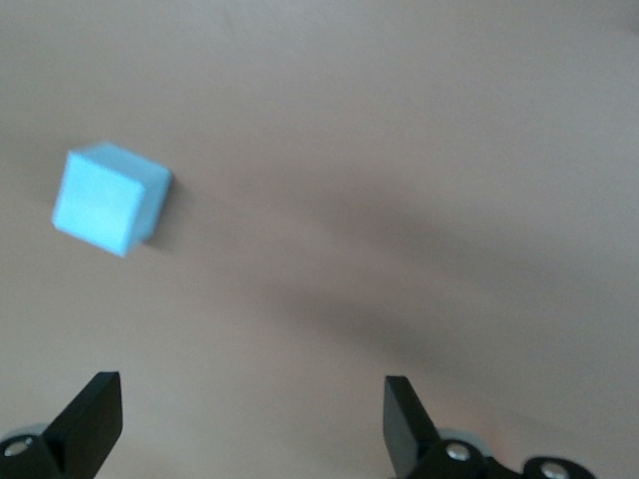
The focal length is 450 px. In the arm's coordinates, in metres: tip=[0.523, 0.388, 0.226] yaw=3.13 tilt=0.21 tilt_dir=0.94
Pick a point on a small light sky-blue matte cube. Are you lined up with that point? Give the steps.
Small light sky-blue matte cube: at (114, 189)
Where the gripper would land: (302, 216)
Gap right in the image ≈ -0.135 m
Gap up in the image ≈ 0.033 m
Image right, in the arm's axes = (cos(yaw), sin(yaw)) = (cos(3.13), sin(3.13)) = (-1.000, 0.012)
Image up, in the arm's axes = (-sin(yaw), cos(yaw)) = (-0.012, -1.000)
Move = gap right * image right + gap up * image up = -0.135 * (-1.000, 0.012) + 0.033 * (-0.012, -1.000) = (0.135, -0.035) m
Target = tip + move = (0.523, 0.388) + (0.135, -0.035) = (0.658, 0.353) m
Length of the move = sqrt(0.135^2 + (-0.035)^2) = 0.139 m
Lined up (within 0.02 m)? 0.139 >= 0.02, so no
